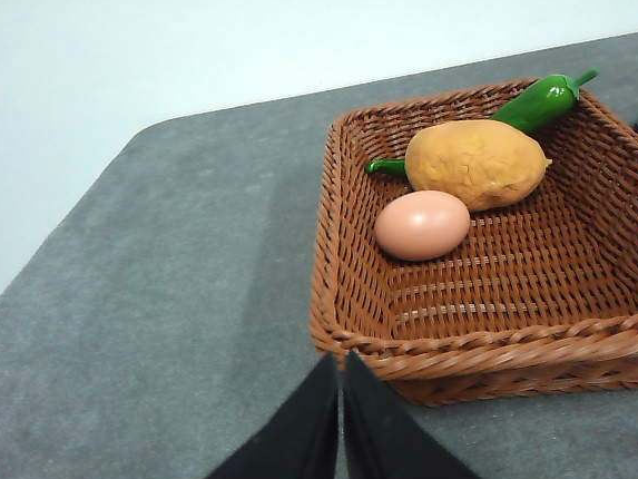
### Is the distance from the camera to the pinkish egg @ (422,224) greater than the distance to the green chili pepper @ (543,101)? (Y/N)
N.

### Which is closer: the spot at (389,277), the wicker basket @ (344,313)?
The wicker basket @ (344,313).

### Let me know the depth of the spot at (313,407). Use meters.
0.094 meters.

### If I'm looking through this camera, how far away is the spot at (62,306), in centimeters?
37.9 centimeters.

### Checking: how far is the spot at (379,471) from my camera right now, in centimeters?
7.5 centimeters.

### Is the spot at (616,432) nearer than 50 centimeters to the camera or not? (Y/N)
Y.

